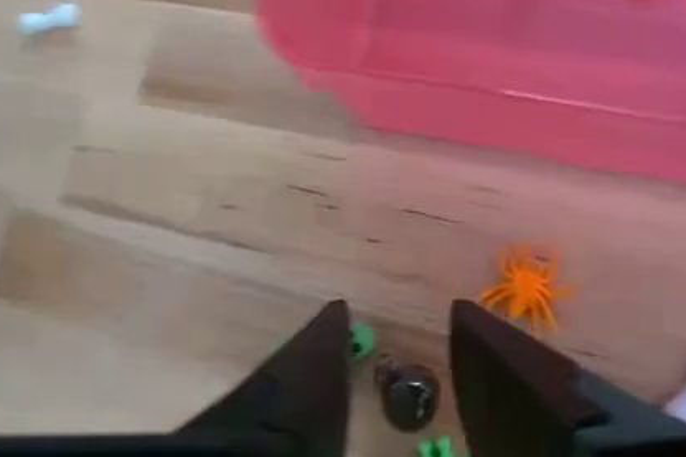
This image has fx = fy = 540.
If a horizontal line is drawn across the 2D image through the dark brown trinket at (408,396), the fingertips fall above it.
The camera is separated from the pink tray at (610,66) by 17.5 cm.
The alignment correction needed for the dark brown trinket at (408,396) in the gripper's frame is 0.6 cm right and 5.4 cm down.
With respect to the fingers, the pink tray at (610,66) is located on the right.
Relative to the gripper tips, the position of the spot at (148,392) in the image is lower.
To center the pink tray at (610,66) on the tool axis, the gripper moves 7.3 cm right and 4.5 cm up.
